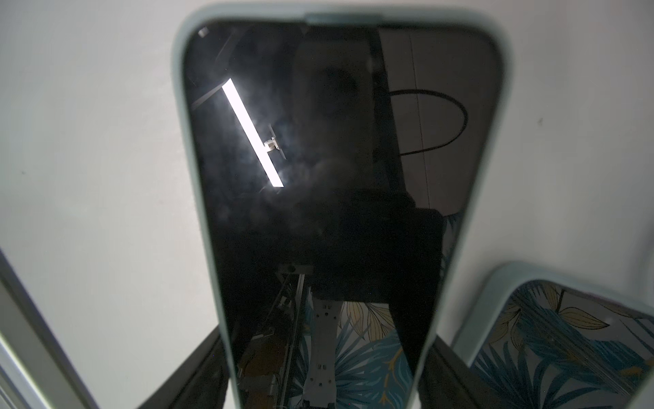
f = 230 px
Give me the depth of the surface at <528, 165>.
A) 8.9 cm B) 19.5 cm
A)
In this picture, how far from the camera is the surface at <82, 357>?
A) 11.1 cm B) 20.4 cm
A)
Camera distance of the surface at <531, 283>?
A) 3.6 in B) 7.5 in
A)
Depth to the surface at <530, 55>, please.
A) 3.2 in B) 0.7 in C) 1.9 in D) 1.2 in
A)
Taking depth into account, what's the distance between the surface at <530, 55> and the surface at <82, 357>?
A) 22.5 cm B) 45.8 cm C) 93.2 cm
A)
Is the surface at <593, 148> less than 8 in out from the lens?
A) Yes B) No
A)
